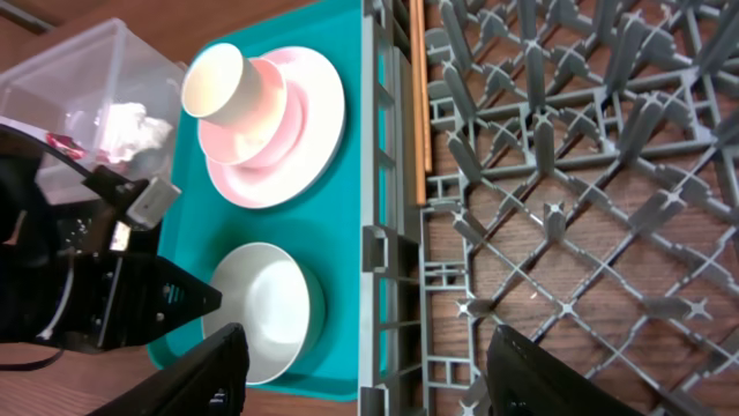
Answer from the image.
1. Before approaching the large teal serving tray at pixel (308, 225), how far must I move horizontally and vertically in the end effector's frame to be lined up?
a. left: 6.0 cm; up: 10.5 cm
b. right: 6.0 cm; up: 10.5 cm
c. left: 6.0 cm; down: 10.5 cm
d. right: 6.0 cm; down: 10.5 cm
c
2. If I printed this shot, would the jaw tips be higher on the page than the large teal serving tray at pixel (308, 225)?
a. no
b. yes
a
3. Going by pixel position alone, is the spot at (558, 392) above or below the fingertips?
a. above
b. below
b
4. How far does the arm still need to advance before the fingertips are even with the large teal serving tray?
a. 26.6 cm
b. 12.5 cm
a
